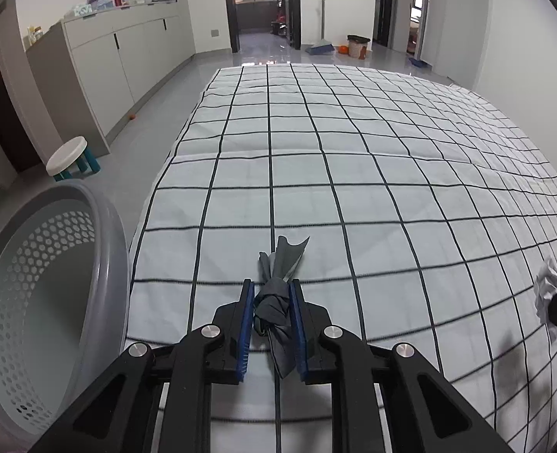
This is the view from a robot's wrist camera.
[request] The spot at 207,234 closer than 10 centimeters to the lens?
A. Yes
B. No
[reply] B
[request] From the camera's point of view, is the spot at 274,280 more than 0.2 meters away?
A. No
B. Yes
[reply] A
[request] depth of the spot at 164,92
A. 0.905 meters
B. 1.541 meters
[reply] B
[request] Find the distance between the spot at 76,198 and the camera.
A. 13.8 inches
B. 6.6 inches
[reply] B
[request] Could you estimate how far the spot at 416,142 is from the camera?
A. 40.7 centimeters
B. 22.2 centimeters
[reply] B
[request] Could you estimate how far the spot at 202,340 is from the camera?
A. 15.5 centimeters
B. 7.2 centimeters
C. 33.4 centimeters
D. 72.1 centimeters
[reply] B
